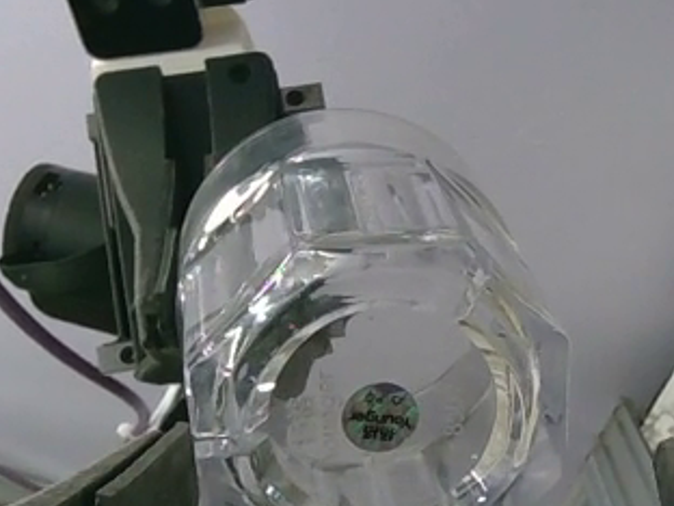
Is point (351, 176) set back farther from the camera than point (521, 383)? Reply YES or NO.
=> YES.
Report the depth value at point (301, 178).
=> I'd say 6.2 inches.
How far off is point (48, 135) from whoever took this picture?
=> That's 29.6 inches.
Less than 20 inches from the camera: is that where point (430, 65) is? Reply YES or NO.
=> NO.
